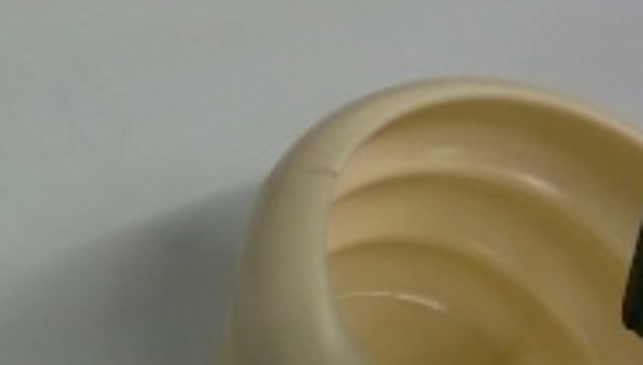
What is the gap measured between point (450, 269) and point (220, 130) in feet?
0.30

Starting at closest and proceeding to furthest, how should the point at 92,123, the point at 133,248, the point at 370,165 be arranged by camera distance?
the point at 370,165 < the point at 133,248 < the point at 92,123

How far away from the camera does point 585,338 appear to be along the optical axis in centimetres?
20.1

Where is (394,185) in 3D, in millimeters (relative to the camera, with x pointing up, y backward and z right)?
(-1, -187, 17)

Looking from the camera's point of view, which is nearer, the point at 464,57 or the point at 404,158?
the point at 404,158

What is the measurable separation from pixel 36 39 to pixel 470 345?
18.3 centimetres

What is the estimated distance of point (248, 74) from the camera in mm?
280

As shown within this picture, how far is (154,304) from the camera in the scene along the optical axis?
0.22 meters

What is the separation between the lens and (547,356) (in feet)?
0.72

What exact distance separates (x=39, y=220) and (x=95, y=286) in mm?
30

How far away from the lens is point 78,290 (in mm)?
220

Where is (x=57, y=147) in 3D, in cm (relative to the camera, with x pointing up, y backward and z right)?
(1.2, -24.6, -9.0)

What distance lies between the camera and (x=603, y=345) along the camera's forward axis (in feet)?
0.64

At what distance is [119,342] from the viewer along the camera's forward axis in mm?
214

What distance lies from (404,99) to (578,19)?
0.670 ft

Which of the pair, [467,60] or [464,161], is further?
[467,60]

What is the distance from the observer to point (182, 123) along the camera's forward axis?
0.859 ft
